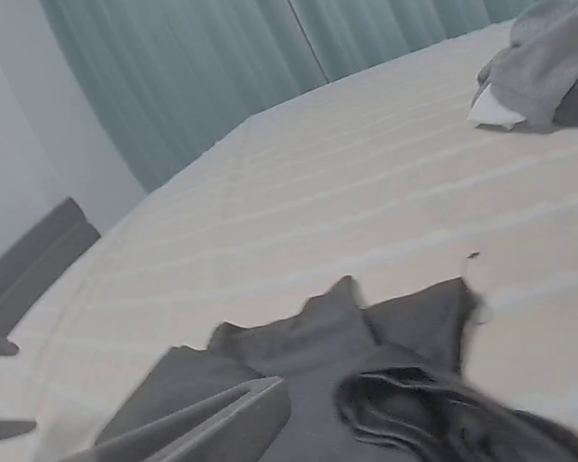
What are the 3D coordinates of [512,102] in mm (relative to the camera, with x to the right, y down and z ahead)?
(216, -131, 316)

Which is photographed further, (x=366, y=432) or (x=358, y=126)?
(x=358, y=126)

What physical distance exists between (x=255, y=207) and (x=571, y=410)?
513 mm

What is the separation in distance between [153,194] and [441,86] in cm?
96.3

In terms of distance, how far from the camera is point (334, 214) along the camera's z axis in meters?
0.42

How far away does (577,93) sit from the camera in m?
0.27

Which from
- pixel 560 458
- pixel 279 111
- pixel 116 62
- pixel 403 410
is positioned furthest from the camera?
pixel 116 62

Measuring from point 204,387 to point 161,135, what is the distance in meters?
2.33

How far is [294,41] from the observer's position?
1.64 metres

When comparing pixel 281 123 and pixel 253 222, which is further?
pixel 281 123

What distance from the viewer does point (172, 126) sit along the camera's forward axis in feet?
7.48

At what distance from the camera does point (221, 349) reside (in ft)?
1.00

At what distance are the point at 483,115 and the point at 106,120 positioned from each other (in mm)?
2647

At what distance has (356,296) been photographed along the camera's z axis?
288 millimetres

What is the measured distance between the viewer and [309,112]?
105.3 centimetres

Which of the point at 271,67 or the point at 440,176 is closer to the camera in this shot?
the point at 440,176

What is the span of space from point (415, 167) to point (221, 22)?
1693mm

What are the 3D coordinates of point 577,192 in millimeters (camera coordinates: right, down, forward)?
(208, -26, 220)

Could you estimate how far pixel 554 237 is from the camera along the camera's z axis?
206mm

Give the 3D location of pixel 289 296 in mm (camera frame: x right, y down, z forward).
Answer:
(-1, 57, 343)

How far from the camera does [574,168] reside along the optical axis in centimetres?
24.2

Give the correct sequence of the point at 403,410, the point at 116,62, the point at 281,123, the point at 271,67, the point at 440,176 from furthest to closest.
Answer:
the point at 116,62
the point at 271,67
the point at 281,123
the point at 440,176
the point at 403,410

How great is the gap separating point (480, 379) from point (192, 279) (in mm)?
396
